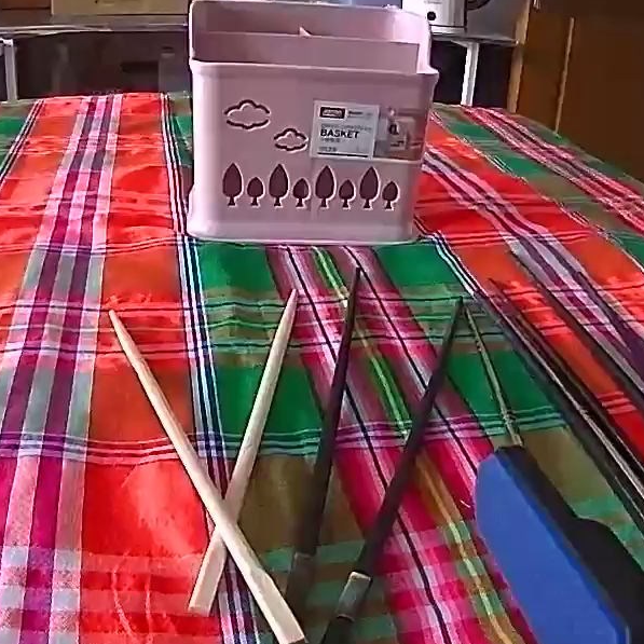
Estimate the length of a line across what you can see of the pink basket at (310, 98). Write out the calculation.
Real size: about 14.0 cm
Edges: (193, 120), (426, 126)
Apparent size = sqrt((426 - 193)^2 + (126 - 120)^2) = 233 px
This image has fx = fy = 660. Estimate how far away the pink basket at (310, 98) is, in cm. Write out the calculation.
Distance = focal length * real size / apparent size = 660 * 14.0 / 233 = 39.7 cm
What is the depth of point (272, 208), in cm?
40.8
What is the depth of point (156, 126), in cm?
62.7
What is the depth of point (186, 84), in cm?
165.9
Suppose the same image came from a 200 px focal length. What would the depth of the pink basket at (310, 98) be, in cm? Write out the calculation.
Distance = focal length * real size / apparent size = 200 * 14.0 / 233 = 12.0 cm
